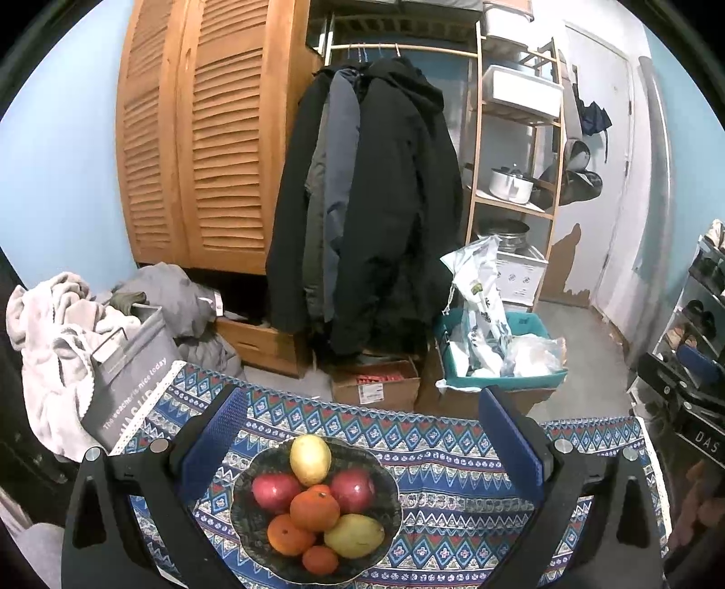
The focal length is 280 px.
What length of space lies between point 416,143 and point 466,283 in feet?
1.129

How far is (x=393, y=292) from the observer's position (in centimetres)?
73.8

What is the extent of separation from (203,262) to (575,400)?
1584 mm

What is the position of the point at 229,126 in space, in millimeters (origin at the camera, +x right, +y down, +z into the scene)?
(-349, -477, 567)

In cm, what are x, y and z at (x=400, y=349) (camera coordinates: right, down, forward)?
(13.9, 15.3, 96.2)

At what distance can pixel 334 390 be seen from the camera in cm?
82.6

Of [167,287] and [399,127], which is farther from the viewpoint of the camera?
[167,287]

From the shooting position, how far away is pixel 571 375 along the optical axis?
1038 mm

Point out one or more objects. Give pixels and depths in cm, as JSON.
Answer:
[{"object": "lemon", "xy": [311, 458], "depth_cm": 34.4}, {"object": "dark bowl", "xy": [390, 494], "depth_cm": 33.0}, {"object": "patterned tablecloth", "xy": [453, 476], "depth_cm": 36.6}, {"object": "slatted wooden wardrobe", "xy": [204, 136], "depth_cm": 58.7}, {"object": "yellow-green mango", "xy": [355, 535], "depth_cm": 25.7}]

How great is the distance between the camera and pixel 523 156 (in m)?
0.846

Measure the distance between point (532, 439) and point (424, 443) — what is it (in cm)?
39.6

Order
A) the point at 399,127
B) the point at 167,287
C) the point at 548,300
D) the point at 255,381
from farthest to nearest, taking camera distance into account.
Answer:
the point at 548,300 → the point at 255,381 → the point at 167,287 → the point at 399,127

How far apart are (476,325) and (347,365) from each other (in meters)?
0.456

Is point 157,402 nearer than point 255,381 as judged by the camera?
Yes

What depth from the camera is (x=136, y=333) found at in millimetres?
434

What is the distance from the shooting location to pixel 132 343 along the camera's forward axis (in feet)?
1.389

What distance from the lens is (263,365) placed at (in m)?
0.992

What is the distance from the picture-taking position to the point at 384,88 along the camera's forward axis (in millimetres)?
485
